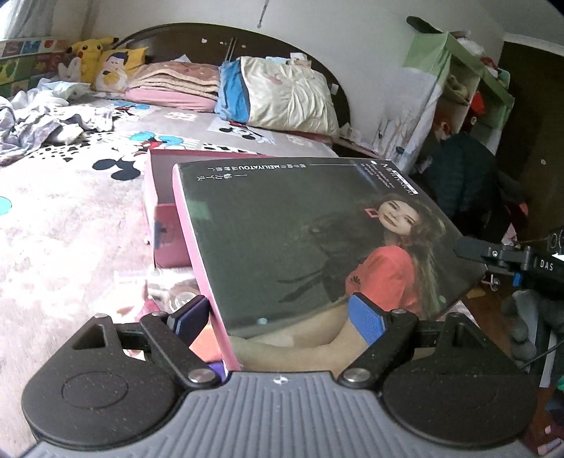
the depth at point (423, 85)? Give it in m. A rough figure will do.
Roughly 1.5 m
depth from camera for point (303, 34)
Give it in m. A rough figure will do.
Roughly 1.5 m
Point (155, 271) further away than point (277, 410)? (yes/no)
Yes
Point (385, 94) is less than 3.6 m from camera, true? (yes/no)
Yes
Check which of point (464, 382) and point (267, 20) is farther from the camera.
Point (267, 20)
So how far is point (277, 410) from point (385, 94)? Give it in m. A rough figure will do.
Roughly 2.3 m
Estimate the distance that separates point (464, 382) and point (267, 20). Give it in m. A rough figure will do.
Roughly 2.1 m
